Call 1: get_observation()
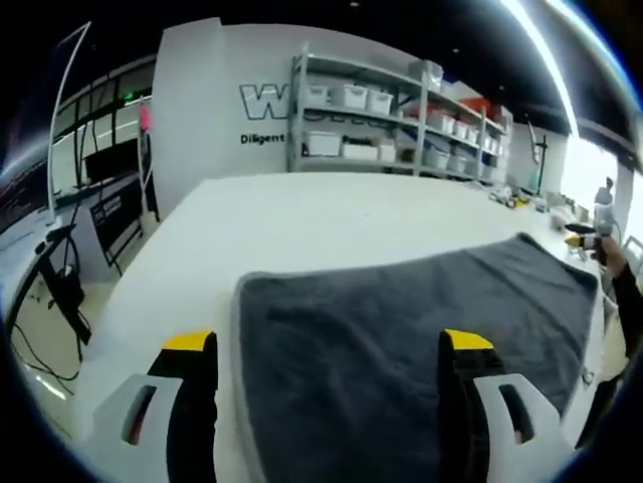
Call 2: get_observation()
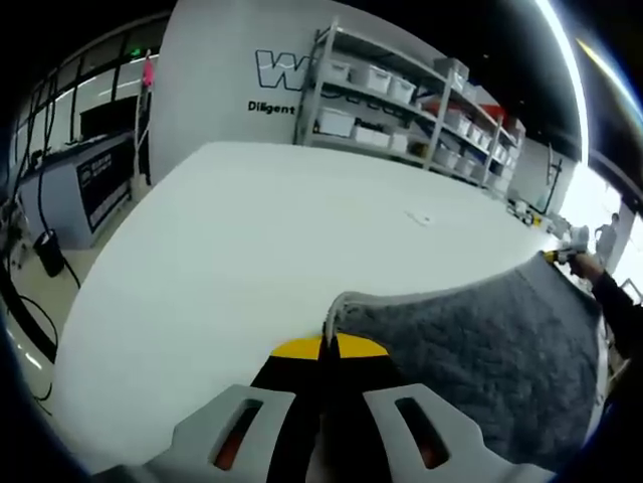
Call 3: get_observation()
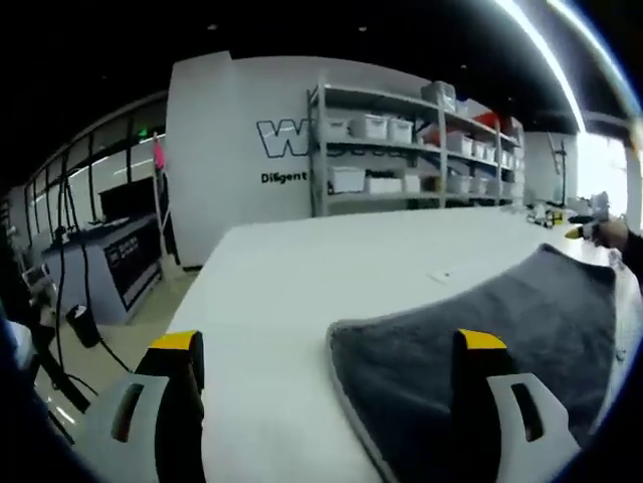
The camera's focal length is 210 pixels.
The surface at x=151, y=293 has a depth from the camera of 155 centimetres.
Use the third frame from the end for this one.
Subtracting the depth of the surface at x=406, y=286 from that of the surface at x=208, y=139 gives 174 centimetres.
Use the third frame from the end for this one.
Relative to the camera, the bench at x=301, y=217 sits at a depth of 45 centimetres.
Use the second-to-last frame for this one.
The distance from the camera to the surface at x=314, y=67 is 173 centimetres.
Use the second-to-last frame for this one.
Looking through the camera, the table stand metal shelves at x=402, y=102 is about 172 centimetres away.
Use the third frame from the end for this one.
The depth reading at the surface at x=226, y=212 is 45 centimetres.
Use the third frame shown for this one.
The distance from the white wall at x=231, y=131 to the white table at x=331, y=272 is 234 centimetres.
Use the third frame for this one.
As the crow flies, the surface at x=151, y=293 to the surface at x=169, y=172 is 135 centimetres.
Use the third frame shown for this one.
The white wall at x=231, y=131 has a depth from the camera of 202 centimetres.
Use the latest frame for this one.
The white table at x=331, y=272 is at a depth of 40 centimetres.
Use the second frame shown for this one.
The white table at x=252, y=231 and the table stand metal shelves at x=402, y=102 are 223 centimetres apart.
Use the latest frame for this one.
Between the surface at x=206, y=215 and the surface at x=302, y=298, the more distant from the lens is the surface at x=206, y=215.
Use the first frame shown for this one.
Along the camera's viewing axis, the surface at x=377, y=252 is 33 centimetres out.
